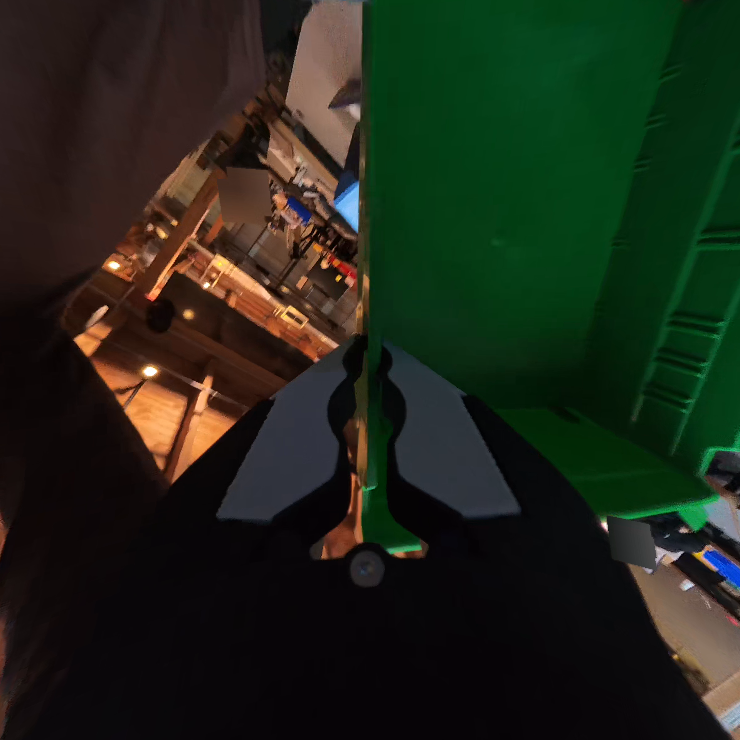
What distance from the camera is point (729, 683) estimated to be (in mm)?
3749

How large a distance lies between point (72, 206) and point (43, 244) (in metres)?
0.039

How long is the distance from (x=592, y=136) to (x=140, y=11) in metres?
0.355

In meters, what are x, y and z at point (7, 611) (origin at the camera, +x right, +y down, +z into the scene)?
(-0.234, 0.157, 0.201)

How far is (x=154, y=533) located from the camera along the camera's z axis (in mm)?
60

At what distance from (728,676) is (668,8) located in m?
6.839

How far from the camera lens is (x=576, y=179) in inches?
7.72

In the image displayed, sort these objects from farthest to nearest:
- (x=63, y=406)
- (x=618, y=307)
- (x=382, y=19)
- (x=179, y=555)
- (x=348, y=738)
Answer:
(x=63, y=406) > (x=618, y=307) > (x=382, y=19) > (x=179, y=555) > (x=348, y=738)

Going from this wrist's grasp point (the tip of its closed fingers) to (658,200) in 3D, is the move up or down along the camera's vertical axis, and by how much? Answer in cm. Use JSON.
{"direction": "up", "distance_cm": 9.1}

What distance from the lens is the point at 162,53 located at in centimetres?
27.1

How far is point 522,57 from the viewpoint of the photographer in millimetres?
169

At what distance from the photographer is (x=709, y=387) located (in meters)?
0.177

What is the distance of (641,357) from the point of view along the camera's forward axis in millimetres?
207

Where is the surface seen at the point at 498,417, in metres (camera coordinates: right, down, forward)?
(0.037, 0.014, 0.089)

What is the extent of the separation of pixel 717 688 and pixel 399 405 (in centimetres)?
683.6

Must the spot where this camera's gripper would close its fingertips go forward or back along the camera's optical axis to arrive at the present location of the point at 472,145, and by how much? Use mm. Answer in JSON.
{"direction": "forward", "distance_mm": 25}

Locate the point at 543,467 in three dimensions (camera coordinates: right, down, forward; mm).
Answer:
(41, 23, 74)

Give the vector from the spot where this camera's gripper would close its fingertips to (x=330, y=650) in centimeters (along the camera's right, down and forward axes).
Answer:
(-0.5, 5.3, -11.0)

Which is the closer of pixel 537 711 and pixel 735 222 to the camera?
pixel 537 711

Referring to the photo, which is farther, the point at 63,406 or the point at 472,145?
the point at 63,406

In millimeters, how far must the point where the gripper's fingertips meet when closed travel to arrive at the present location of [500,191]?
130

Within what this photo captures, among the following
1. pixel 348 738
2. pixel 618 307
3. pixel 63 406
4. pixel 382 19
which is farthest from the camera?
pixel 63 406

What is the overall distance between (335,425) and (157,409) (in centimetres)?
422.9

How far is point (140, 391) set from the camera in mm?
3575

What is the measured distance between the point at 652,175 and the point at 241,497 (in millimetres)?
282

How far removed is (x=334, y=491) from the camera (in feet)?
0.228

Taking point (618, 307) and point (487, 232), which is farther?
point (618, 307)
